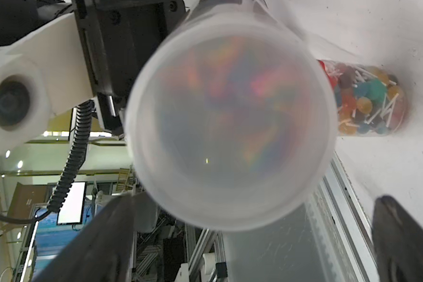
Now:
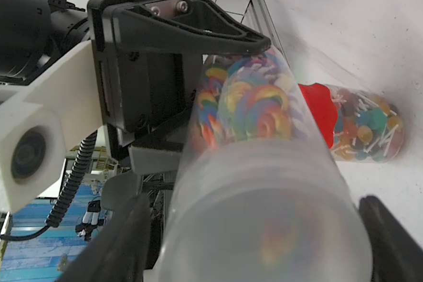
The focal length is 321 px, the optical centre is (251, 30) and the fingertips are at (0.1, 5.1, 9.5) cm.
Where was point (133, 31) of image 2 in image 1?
out of view
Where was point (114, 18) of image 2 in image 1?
out of view
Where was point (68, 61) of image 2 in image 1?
[51, 26]
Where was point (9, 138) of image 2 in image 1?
out of view
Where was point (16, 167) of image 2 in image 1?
out of view
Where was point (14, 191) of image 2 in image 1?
out of view
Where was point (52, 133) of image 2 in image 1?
[35, 85]
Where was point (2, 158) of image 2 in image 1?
out of view
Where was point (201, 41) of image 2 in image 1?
out of view
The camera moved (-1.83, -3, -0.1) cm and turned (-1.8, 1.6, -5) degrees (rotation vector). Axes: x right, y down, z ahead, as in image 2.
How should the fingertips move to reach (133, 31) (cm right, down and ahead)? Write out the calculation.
Match in image 1: out of view, so can't triangulate
Depth by eye ~ 17.4 cm
Right of the camera = (x - centre x) * depth / focal length = (133 - 251) * 17.4 / 321 = -6.4 cm
Down from the camera = (y - centre y) * depth / focal length = (31 - 30) * 17.4 / 321 = 0.1 cm
Offset = (right, down, depth) - fingertips = (-6.4, 0.1, 17.4) - (0.1, 5.1, 9.5) = (-6.5, -5.0, 7.9) cm
Would closing now pinch that exact spot? no
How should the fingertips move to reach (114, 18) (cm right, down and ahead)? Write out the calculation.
Match in image 1: out of view, so can't triangulate
Depth by eye ~ 17.5 cm
Right of the camera = (x - centre x) * depth / focal length = (114 - 251) * 17.5 / 321 = -7.5 cm
Down from the camera = (y - centre y) * depth / focal length = (18 - 30) * 17.5 / 321 = -0.7 cm
Offset = (right, down, depth) - fingertips = (-7.5, -0.7, 17.5) - (0.1, 5.1, 9.5) = (-7.6, -5.8, 8.0) cm
Would closing now pinch that exact spot? no
